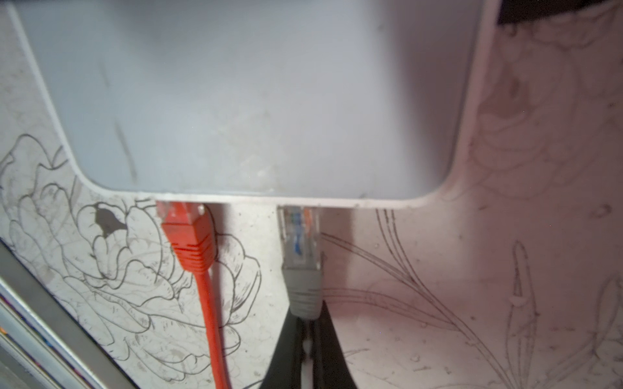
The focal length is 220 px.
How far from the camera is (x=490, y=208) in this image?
2.78 inches

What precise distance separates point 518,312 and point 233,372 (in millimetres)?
138

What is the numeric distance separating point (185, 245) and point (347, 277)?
0.064 meters

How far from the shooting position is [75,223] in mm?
103

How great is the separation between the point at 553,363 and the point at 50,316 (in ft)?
0.867

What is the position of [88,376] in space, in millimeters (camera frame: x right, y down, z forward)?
(-148, 120, 149)

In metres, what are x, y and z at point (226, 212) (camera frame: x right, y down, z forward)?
(-0.031, 0.009, 0.087)

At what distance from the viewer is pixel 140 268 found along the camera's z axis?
0.106 metres

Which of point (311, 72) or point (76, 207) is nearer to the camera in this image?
point (311, 72)

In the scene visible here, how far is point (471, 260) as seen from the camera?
7.8 cm

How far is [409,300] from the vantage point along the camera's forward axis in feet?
0.288

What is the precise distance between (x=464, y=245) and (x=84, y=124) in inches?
4.72

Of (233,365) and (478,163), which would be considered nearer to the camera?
(478,163)

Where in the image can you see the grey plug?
(301, 256)

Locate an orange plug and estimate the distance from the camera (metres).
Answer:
(188, 232), 0.079 metres

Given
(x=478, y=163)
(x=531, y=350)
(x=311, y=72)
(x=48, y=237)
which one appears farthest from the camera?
(x=48, y=237)

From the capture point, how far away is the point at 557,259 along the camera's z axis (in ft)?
0.240

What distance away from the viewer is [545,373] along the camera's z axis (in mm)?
90

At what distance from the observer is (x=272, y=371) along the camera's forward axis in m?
0.061
